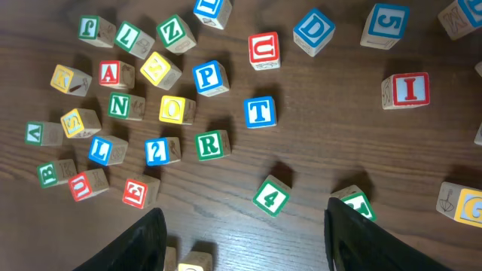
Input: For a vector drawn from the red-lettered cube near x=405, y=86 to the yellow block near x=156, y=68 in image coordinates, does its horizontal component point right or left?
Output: Left.
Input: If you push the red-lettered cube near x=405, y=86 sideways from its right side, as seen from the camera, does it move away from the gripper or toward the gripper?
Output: Toward the gripper.
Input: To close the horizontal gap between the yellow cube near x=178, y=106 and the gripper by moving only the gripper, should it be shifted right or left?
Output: Left.
